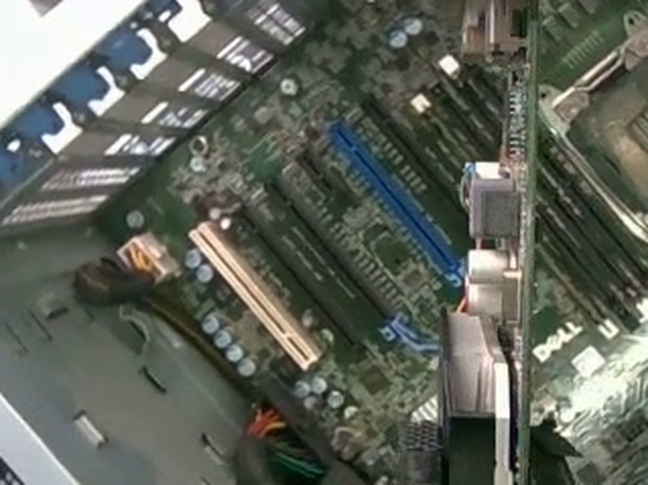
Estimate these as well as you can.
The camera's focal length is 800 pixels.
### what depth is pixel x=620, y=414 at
38.2 cm

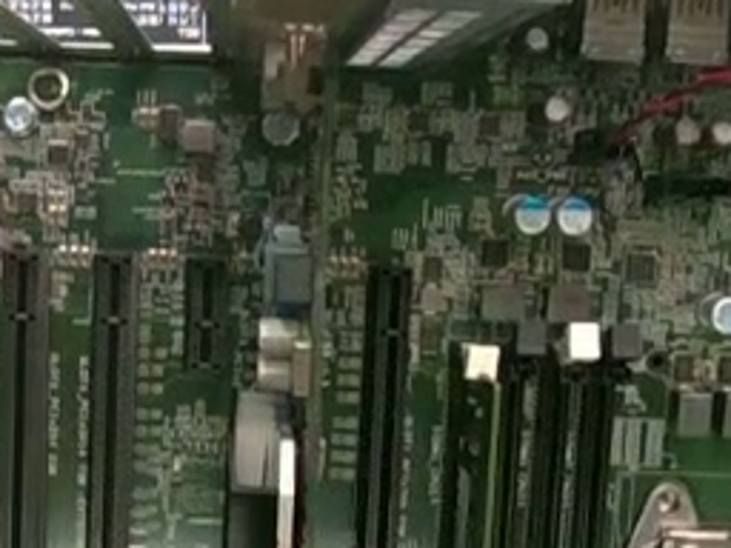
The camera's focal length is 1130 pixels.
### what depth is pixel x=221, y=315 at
24.9 cm

